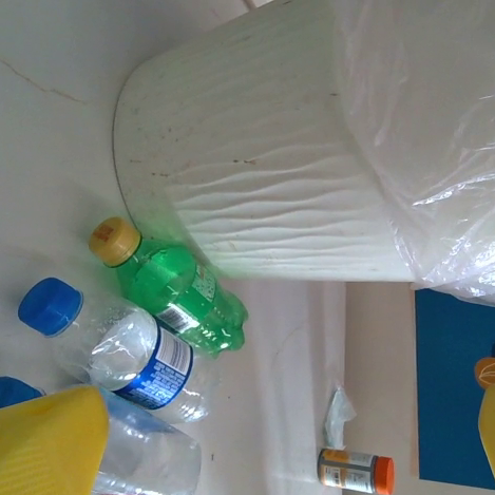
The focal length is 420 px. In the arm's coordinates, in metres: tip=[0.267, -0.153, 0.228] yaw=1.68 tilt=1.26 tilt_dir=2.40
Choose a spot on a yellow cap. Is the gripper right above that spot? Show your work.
Yellow cap: at (114, 240)
Going straight down, the gripper lands: left of the image
Error right in the image ≈ 0.099 m
Error up in the image ≈ 0.084 m
Image right, in the arm's axes = (cos(yaw), sin(yaw)) = (cos(1.68), sin(1.68)) = (-0.109, 0.994)
Image up, in the arm's axes = (-sin(yaw), cos(yaw)) = (-0.994, -0.109)
Move = error right * image right + error up * image up = 0.099 * (-0.109, 0.994) + 0.084 * (-0.994, -0.109) = (-0.094, 0.089) m
Goal = tip + move = (0.267, -0.153) + (-0.094, 0.089) = (0.173, -0.064) m
Distance to move = sqrt((-0.094)^2 + 0.089^2) = 0.129 m
Lined up (within 0.02 m)? 0.129 >= 0.02, so no
